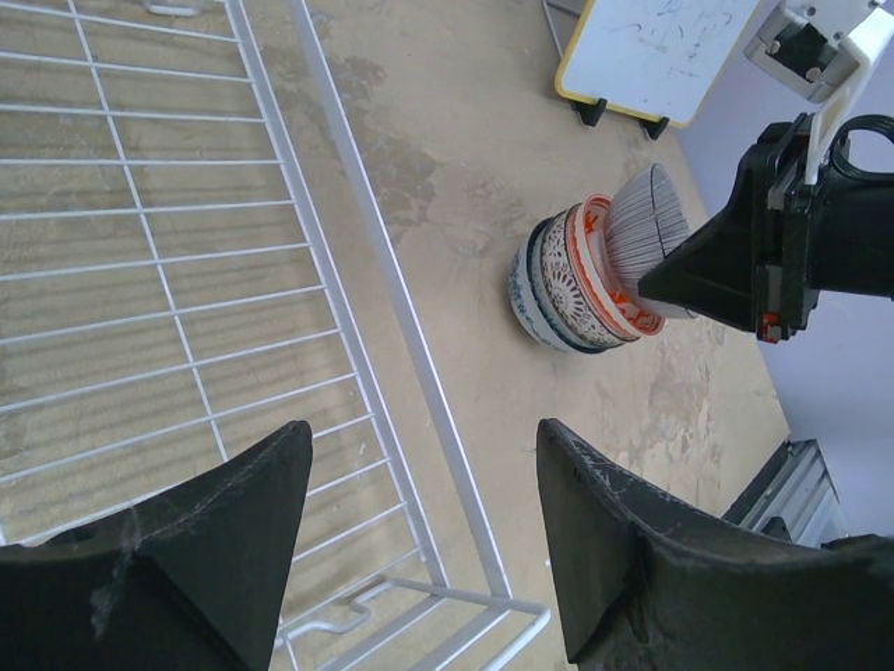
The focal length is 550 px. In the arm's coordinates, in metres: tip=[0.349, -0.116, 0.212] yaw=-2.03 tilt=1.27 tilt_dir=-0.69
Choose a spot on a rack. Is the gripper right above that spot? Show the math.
Rack: pixel (175, 306)
Spot straight below the gripper: (224, 488)
Gap right in the picture ≈ -0.043 m
Gap up in the picture ≈ 0.090 m
Picture right, in the arm's axes = (cos(yaw), sin(yaw)) = (cos(-2.03), sin(-2.03)) = (-0.443, -0.896)
Picture up, in the arm's axes = (-sin(yaw), cos(yaw)) = (0.896, -0.443)
Move = gap right × picture right + gap up × picture up = -0.043 × (-0.443, -0.896) + 0.090 × (0.896, -0.443) = (0.100, -0.001) m
Goal = tip + move = (0.349, -0.116) + (0.100, -0.001) = (0.449, -0.117) m
Length of the move = √(0.100² + (-0.001)²) = 0.100 m
Lined up (within 0.02 m)? 0.100 ≥ 0.02, so no
